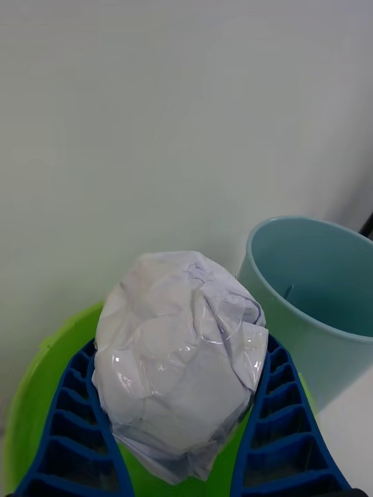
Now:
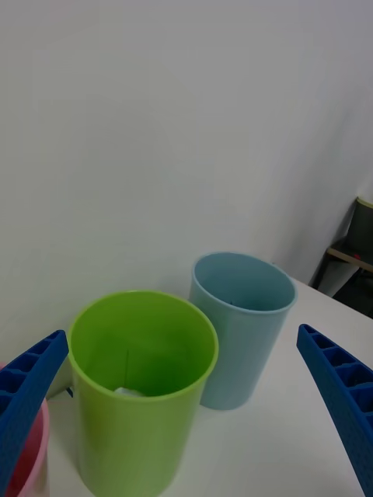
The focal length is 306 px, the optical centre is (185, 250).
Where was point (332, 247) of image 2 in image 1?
out of view
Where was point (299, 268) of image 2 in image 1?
[348, 226]
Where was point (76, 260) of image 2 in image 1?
[56, 228]
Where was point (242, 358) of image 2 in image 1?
[318, 390]
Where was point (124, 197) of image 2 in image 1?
[137, 118]
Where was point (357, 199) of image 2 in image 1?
out of view
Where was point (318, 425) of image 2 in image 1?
out of view
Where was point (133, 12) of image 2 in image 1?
out of view
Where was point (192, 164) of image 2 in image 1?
[252, 65]
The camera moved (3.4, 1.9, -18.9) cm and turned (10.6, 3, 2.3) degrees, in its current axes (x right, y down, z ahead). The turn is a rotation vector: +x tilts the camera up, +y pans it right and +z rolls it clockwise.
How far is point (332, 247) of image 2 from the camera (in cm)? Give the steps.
Same point in image 1: out of view, so can't triangulate
Depth ~ 148.4 cm
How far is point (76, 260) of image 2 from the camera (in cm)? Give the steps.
Same point in image 1: (56, 228)
Lens distortion: small
Corrected for the turn = (56, 228) rotated by (-10.6, -3, -2.3) degrees = (36, 291)
Disparity in x = 36 - 76 = -40 px
Pixels from centre = 36 - 185 = -149 px
Depth = (focal length * move right - pixels from centre * move ahead) / disparity = (306 * 3.4 - (-149) * (-18.9)) / (-40) = (1040.4 - 2816.1) / (-40) = -1775.7 / (-40) = 44.4 cm
